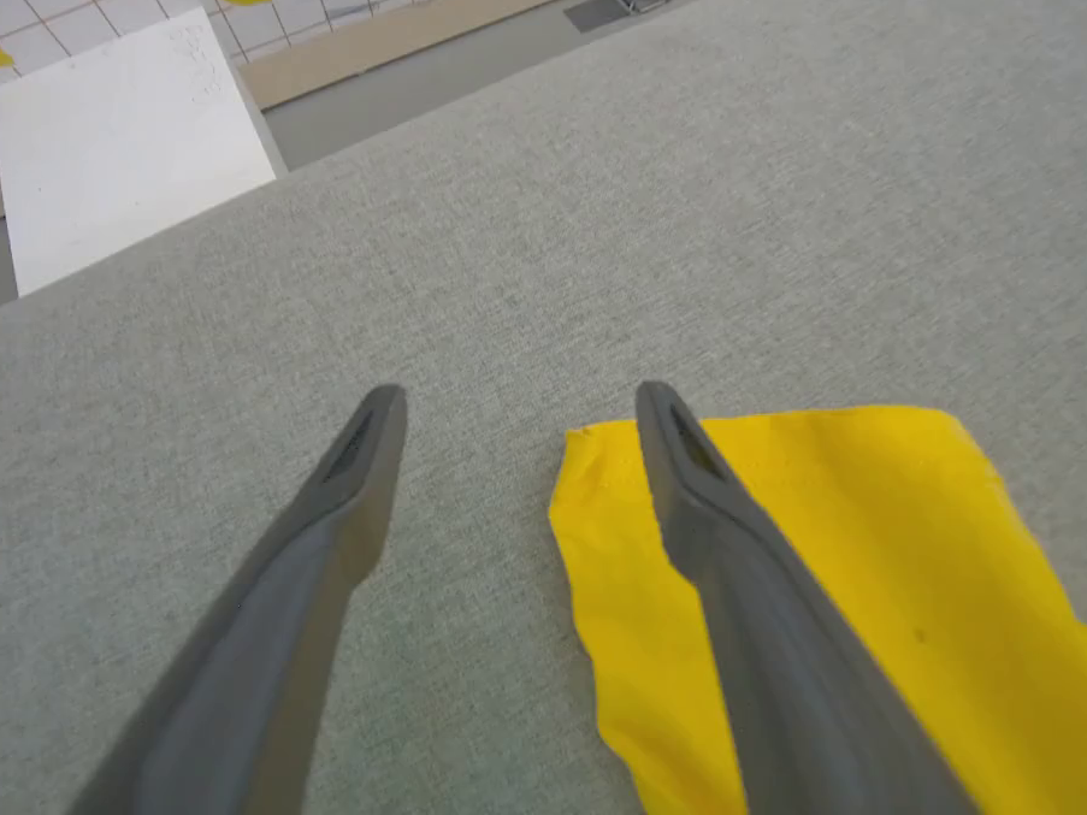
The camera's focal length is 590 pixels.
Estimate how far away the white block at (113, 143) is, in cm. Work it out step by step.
Physical size: about 22.4 cm
Opposite edges: (2, 194), (242, 85)
Size in pixels = sqrt((242 - 2)^2 + (194 - 85)^2) = 264 px
Depth = focal length * physical size / size in pixels = 590 * 22.4 / 264 = 50.1 cm
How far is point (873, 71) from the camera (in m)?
0.206
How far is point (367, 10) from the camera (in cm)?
65.0
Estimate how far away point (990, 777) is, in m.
0.115
